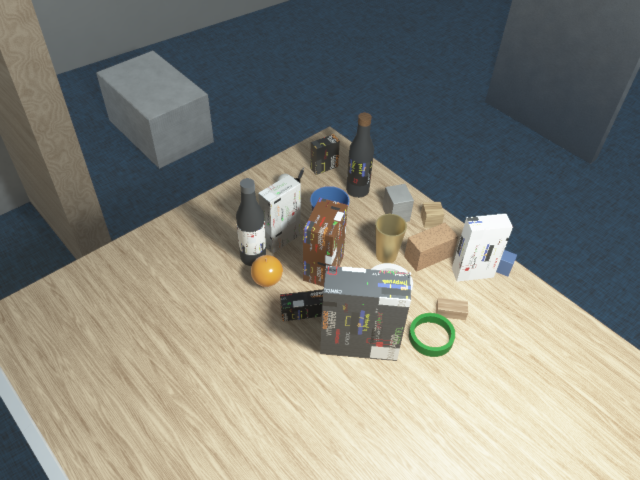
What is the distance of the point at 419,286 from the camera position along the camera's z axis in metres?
1.40

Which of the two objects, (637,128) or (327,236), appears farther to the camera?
(637,128)

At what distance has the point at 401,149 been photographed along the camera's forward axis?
317.4 cm

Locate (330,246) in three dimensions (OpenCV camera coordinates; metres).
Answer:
(0.022, 0.013, 1.280)

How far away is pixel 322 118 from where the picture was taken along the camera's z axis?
10.921ft

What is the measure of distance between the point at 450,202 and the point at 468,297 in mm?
1601

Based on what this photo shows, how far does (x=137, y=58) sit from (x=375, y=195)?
204.1 centimetres

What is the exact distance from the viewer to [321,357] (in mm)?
1266

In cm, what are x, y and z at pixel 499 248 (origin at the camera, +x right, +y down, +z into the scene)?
(38.7, 1.8, 134.0)

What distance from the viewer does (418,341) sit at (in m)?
1.27

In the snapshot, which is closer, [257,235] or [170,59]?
[257,235]

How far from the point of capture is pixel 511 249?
2736mm

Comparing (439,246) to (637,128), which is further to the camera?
(637,128)

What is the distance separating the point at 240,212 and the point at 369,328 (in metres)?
0.37

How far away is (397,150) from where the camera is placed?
3168 millimetres

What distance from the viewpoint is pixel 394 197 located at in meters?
1.48

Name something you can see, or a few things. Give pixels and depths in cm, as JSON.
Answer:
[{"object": "box", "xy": [364, 312], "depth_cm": 114.9}, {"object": "block", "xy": [452, 308], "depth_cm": 132.4}]

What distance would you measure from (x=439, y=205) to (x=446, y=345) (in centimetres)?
38.7
